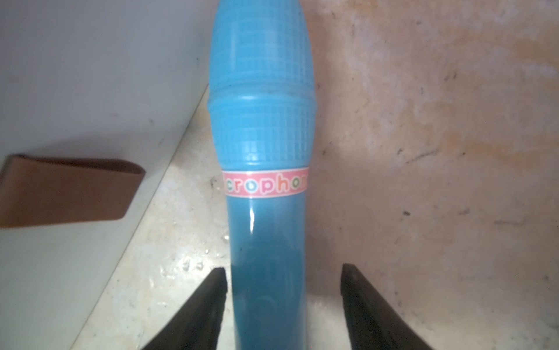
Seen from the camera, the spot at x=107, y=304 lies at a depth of 11.8 cm.
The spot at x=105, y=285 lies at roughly 11.7 cm from the camera.
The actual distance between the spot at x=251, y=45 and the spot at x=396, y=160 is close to 8.9 cm.
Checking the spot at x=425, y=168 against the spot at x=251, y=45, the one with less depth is the spot at x=251, y=45.
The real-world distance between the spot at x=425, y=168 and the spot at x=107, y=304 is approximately 19.8 cm.
